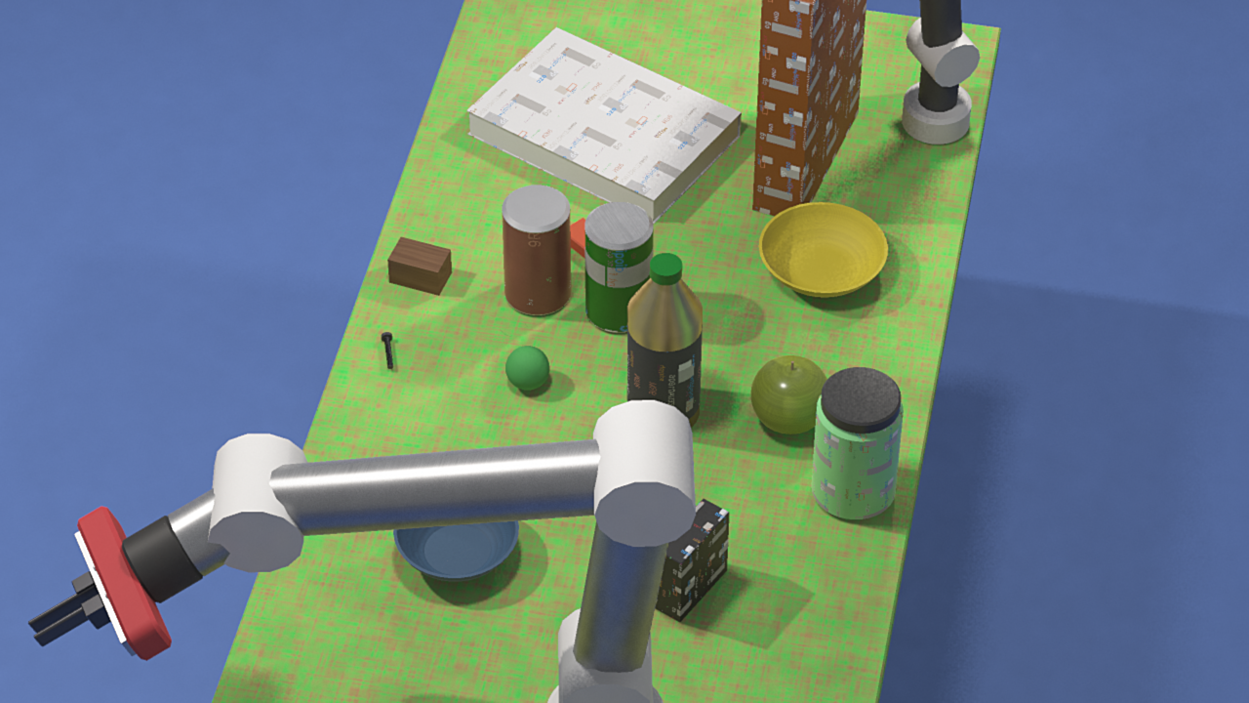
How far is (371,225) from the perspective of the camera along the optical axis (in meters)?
4.23

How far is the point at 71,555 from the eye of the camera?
3840 millimetres

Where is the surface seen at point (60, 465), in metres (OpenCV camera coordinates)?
(-0.685, 0.138, 3.937)

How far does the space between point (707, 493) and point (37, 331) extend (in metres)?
1.34

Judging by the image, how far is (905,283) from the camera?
3232 millimetres

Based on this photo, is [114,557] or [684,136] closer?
[114,557]

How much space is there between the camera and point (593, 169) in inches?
129.74

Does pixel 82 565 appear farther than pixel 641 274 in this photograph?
Yes

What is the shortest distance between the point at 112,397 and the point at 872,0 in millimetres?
1240

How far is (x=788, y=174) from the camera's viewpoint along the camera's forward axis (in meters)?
3.25

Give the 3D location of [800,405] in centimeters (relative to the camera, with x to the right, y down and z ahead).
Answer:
(16.5, 5.1, 304.5)

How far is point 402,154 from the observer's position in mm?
4319

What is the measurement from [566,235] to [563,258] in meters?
0.03

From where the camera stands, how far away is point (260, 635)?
2923 mm

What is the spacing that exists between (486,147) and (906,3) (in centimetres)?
131.5

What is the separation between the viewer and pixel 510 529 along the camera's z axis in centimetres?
297.8

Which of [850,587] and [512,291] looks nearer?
[850,587]

